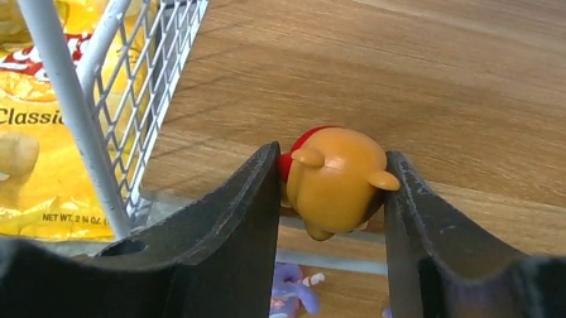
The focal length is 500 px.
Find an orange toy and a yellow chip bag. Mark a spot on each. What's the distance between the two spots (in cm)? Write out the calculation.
Orange toy: pixel (334, 173), depth ~ 11.9 cm
Yellow chip bag: pixel (22, 183), depth ~ 34.6 cm
Difference in the image plane ~ 23.4 cm
Depth difference = 34.6 - 11.9 = 22.7 cm
Straight-line distance = sqrt(difference in the image plane**2 + depth difference**2) = sqrt(23.4**2 + 22.7**2) = 32.6 cm
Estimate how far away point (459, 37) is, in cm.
21.1
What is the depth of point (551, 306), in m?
0.033
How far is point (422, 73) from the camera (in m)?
0.195
